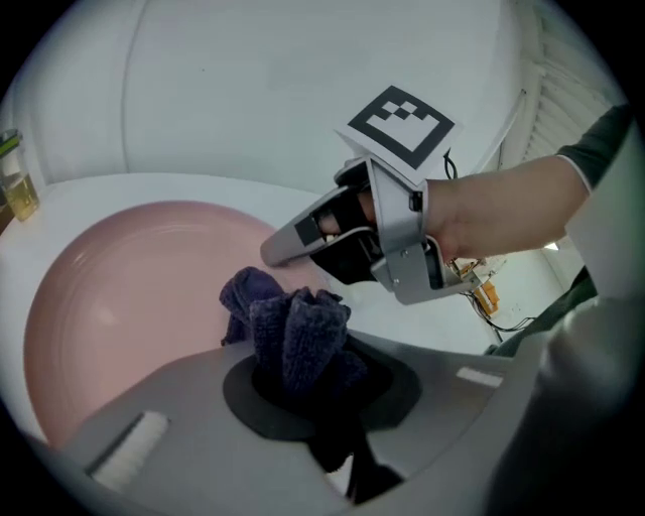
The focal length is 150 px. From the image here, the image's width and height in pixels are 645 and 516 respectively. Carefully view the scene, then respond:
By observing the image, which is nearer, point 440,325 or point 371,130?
point 371,130

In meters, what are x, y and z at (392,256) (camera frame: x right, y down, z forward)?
(0.049, 0.000, 0.094)

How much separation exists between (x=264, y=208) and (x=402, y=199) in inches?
10.10

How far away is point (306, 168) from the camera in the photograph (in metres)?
0.403

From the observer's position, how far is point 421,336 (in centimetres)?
20.8

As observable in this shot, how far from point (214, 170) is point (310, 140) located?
260 millimetres

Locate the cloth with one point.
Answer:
(293,329)

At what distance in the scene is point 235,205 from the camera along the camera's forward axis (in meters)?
0.246

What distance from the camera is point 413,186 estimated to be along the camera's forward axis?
0.232 feet

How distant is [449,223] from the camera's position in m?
0.086

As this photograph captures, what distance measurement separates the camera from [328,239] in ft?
0.374

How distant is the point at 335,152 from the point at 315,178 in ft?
0.319

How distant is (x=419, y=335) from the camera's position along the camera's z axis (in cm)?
20.8

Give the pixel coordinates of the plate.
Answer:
(120, 293)

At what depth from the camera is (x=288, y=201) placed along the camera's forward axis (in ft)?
1.063

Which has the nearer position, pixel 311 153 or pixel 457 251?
pixel 457 251

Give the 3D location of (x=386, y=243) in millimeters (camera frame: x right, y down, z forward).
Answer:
(41, -8, 87)

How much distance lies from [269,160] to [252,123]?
0.102 meters

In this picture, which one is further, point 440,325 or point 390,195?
point 440,325
